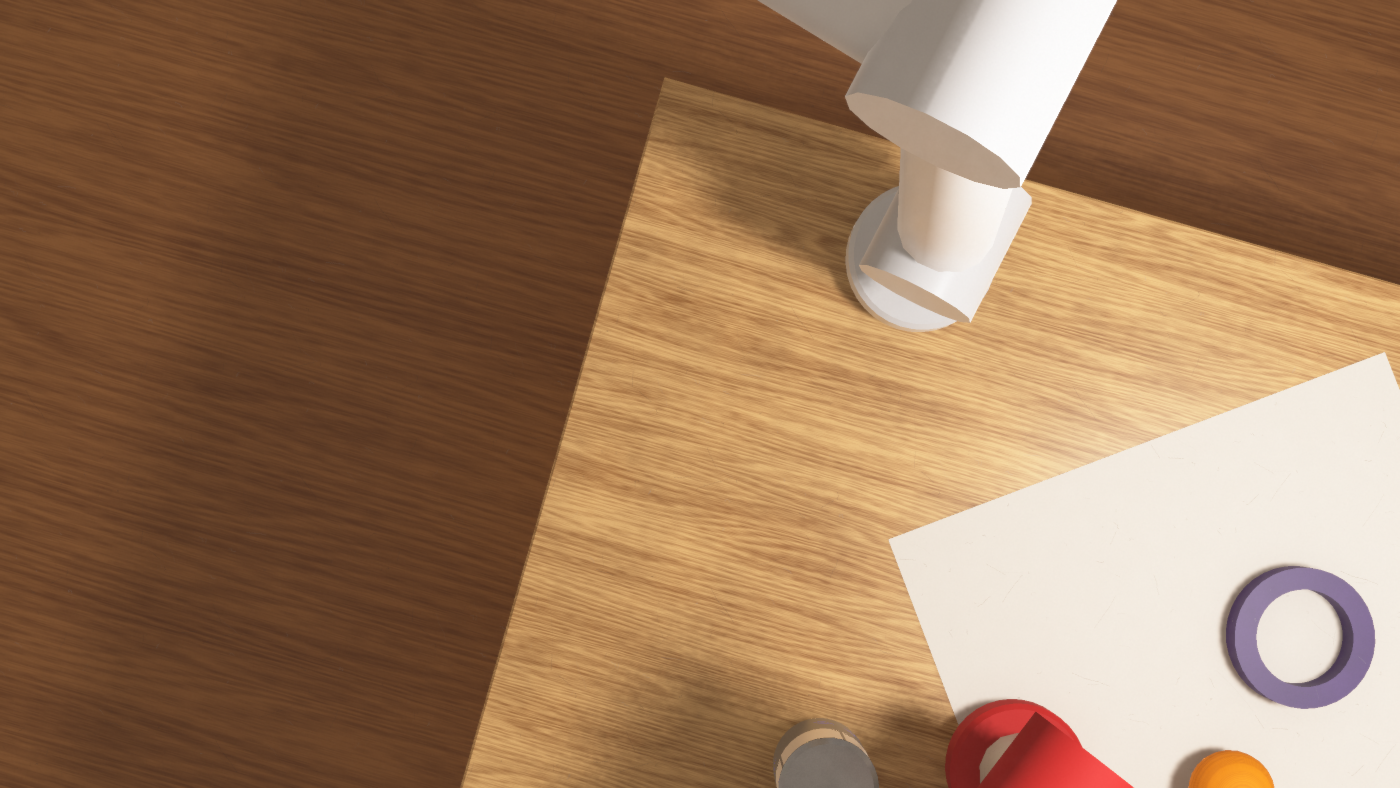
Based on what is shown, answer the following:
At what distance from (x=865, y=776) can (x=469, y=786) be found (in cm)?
32.5

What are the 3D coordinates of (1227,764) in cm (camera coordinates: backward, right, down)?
(-137.4, 40.4, 28.4)

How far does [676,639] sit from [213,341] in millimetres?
916

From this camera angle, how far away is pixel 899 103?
0.771 m

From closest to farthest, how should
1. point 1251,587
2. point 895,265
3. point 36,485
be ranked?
point 895,265 → point 1251,587 → point 36,485

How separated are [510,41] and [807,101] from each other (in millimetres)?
359

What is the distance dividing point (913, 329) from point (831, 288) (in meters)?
0.077

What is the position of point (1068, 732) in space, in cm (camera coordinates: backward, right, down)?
(-138.9, 28.6, 26.2)

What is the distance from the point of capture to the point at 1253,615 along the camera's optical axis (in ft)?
4.604

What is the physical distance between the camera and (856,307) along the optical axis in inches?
56.59

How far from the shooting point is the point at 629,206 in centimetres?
144.1

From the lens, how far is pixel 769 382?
56.50 inches

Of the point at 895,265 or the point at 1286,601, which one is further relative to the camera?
the point at 1286,601

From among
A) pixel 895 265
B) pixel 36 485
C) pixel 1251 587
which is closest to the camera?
pixel 895 265

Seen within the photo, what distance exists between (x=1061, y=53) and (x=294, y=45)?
1.511 metres

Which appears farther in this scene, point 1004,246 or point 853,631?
point 853,631

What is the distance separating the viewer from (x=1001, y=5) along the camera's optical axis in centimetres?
76.7

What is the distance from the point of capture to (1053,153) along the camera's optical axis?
211.8cm

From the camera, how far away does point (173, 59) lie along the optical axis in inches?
83.56

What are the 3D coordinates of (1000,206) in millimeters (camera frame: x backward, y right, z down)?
(-1058, 177, -111)

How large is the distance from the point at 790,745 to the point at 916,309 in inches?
13.78

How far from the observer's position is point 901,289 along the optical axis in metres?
1.285
